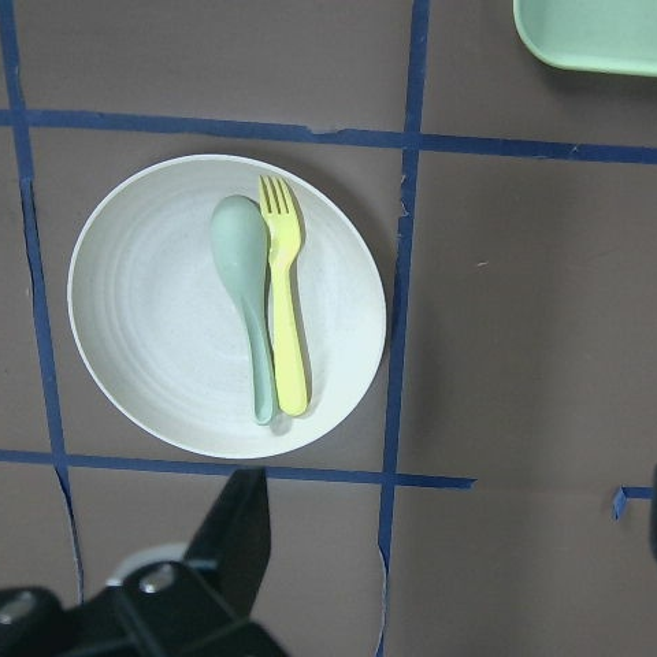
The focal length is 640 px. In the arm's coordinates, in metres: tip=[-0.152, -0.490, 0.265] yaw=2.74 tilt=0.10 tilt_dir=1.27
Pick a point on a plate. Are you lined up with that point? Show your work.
Plate: at (156, 330)
Spot straight below the gripper: (434, 263)
Gap right in the picture: about -0.186 m
Gap up in the picture: about -0.042 m
Picture right, in the arm's axes = (cos(yaw), sin(yaw)) = (cos(2.74), sin(2.74)) = (-0.920, 0.391)
Picture up, in the arm's axes = (-sin(yaw), cos(yaw)) = (-0.391, -0.920)
Move = gap right * picture right + gap up * picture up = -0.186 * (-0.920, 0.391) + (-0.042) * (-0.391, -0.920) = (0.188, -0.034) m
New position = tip + move = (-0.152, -0.490) + (0.188, -0.034) = (0.036, -0.524) m
Length of the move = sqrt(0.188^2 + (-0.034)^2) = 0.191 m
Lined up (within 0.02 m)? 0.191 >= 0.02, so no
